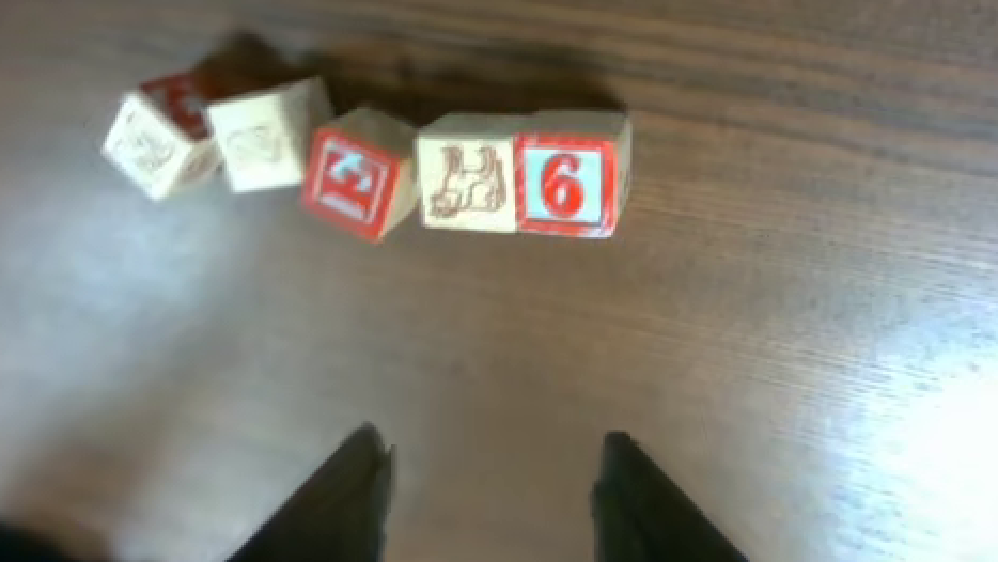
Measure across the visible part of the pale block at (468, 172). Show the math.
Actual size ≈ 2.9 cm
Edges: (420, 170), (514, 174)
Apparent size = √((514 - 420)² + (174 - 170)²) = 94 px
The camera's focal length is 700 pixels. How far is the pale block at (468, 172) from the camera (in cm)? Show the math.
Distance from the camera = focal length · actual size / apparent size = 700 · 2.9 / 94 = 21.6 cm
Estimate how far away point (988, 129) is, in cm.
18.5
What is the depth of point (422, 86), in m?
0.233
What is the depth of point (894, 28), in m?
0.183
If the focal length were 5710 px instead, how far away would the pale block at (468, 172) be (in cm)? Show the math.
Distance from the camera = focal length · actual size / apparent size = 5710 · 2.9 / 94 = 176.2 cm
